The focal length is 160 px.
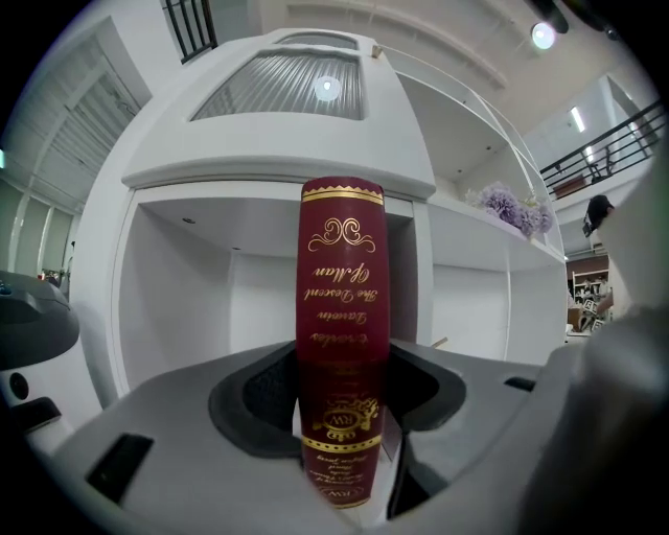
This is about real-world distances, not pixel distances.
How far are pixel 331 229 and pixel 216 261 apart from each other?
28.2 centimetres

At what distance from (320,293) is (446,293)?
0.460 metres

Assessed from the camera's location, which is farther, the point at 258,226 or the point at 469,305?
the point at 469,305

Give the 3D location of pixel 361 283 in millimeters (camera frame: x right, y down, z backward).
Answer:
(10, 7, -65)

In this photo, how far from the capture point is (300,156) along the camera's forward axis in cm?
9.2

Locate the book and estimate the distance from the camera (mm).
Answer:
(342, 304), 64 mm

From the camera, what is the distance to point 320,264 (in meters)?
0.066

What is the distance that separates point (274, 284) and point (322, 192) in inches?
11.69

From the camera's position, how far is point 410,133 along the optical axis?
0.377 feet

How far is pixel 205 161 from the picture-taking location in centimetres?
8.3

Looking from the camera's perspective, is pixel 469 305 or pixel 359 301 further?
pixel 469 305

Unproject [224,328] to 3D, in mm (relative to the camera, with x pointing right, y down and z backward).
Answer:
(-234, 131, -276)

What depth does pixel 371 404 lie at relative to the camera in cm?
6.2

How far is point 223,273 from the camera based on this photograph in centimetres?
27.2

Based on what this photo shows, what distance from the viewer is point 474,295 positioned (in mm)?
412

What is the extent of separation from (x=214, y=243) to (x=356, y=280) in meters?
0.272

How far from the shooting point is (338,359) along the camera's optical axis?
2.42 inches

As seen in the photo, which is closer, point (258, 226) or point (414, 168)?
point (414, 168)
